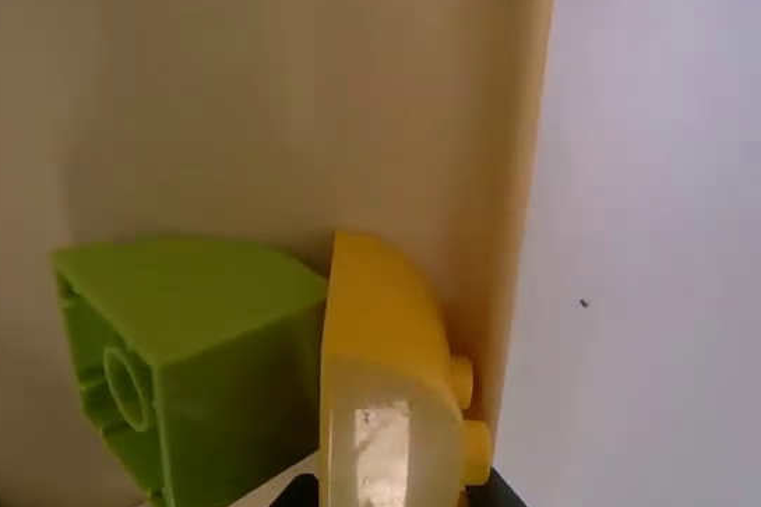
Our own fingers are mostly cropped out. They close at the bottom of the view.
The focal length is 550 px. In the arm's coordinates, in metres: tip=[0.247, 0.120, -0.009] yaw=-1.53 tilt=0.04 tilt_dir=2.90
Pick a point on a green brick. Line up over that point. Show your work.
Green brick: pixel (236, 368)
Going straight down, the gripper lands at: (396, 500)
Gap right in the image ≈ -0.021 m
Gap up in the image ≈ 0.035 m
Image right, in the arm's axes = (cos(yaw), sin(yaw)) = (cos(-1.53), sin(-1.53)) = (0.041, -0.999)
Image up, in the arm's axes = (-sin(yaw), cos(yaw)) = (0.999, 0.041)
Move = gap right * image right + gap up * image up = -0.021 * (0.041, -0.999) + 0.035 * (0.999, 0.041) = (0.034, 0.022) m
Target = tip + move = (0.247, 0.120) + (0.034, 0.022) = (0.281, 0.142) m
Length of the move = sqrt(0.034^2 + 0.022^2) = 0.040 m
Already lined up (within 0.02 m)? 0.040 >= 0.02, so no
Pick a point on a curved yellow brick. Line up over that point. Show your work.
Curved yellow brick: pixel (381, 453)
Going straight down, the gripper lands at: (396, 500)
Gap right in the image ≈ -0.002 m
Gap up in the image ≈ 0.026 m
Image right, in the arm's axes = (cos(yaw), sin(yaw)) = (cos(-1.53), sin(-1.53)) = (0.041, -0.999)
Image up, in the arm's axes = (-sin(yaw), cos(yaw)) = (0.999, 0.041)
Move = gap right * image right + gap up * image up = -0.002 * (0.041, -0.999) + 0.026 * (0.999, 0.041) = (0.026, 0.003) m
Target = tip + move = (0.247, 0.120) + (0.026, 0.003) = (0.273, 0.123) m
Length of the move = sqrt(0.026^2 + 0.003^2) = 0.026 m
Already lined up (within 0.02 m)? 0.026 >= 0.02, so no
